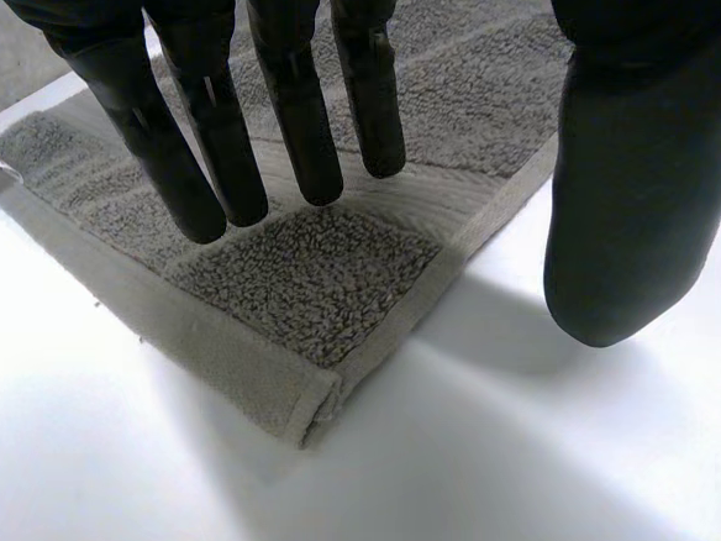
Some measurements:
[request] Any idea how far the spot at (495, 471) is from the spot at (526, 505)? Measure in cm.
[reply] approx. 1.0 centimetres
[request] Any idea how far the spot at (637, 508) is from the spot at (138, 465)? Measure in cm.
[reply] approx. 13.3 centimetres
[request] Any idea how far the spot at (17, 84) is from the spot at (310, 494)? Measure in cm.
[reply] approx. 67.4 centimetres
[request] Let me know whether the spot at (66, 89) is farther from the camera than 39 centimetres. Reply YES or NO.
[reply] YES
